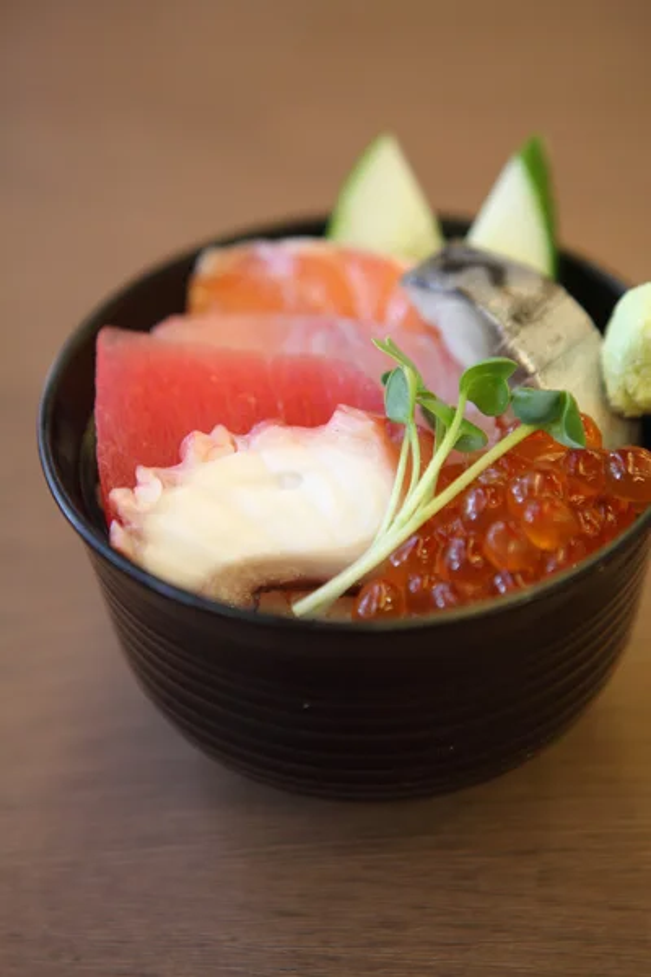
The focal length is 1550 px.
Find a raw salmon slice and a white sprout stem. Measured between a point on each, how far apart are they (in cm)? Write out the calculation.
Raw salmon slice: pixel (301, 280), depth ≈ 31.1 cm
White sprout stem: pixel (406, 530), depth ≈ 24.0 cm
Offset in the image plane ≈ 5.1 cm
Depth offset = 31.1 − 24.0 = 7.1 cm
Distance = √(offset in the image plane² + depth offset²) = √(5.1² + 7.1²) = 8.7 cm
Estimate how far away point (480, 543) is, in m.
0.238
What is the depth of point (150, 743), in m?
0.292
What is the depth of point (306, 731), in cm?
24.6
